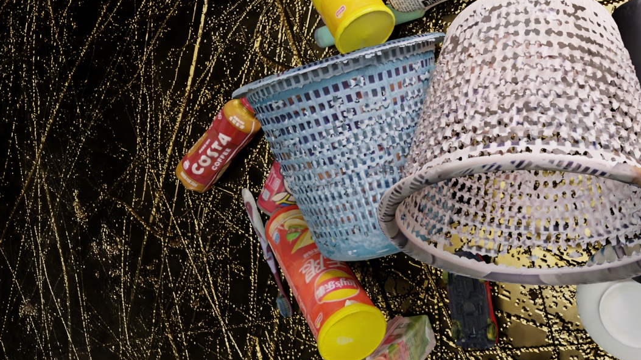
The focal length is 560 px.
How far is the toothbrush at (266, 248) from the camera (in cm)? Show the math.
Opposite edges: (245, 188), (288, 317)
Actual span across the view ≈ 18.7 cm
Span in the image = √((288 − 245)² + (317 − 188)²) = 136 px
Depth = focal length × actual span / span in the image = 560 × 18.7 / 136 = 77.0 cm
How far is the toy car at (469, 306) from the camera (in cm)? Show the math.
Opposite edges: (466, 251), (477, 349)
Actual span across the view ≈ 10.8 cm
Span in the image = √((477 − 466)² + (349 − 251)²) = 99 px
Depth = focal length × actual span / span in the image = 560 × 10.8 / 99 = 61.1 cm
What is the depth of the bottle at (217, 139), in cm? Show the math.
Opposite edges: (250, 105), (184, 186)
Actual span across the view ≈ 14.5 cm
Span in the image = √((250 − 184)² + (186 − 105)²) = 104 px
Depth = focal length × actual span / span in the image = 560 × 14.5 / 104 = 78.1 cm
